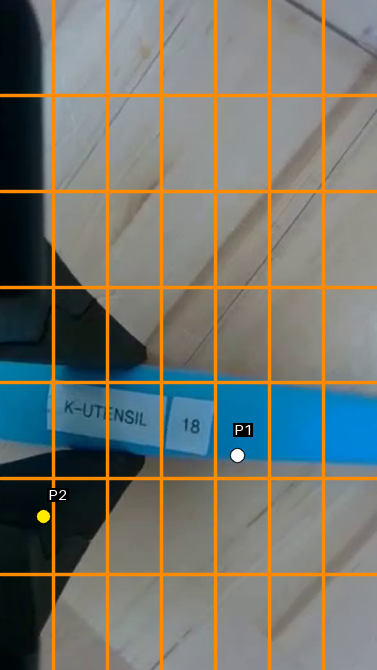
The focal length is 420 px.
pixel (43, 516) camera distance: 6.0 centimetres
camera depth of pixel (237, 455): 9.2 centimetres
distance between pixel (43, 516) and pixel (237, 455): 4.6 centimetres
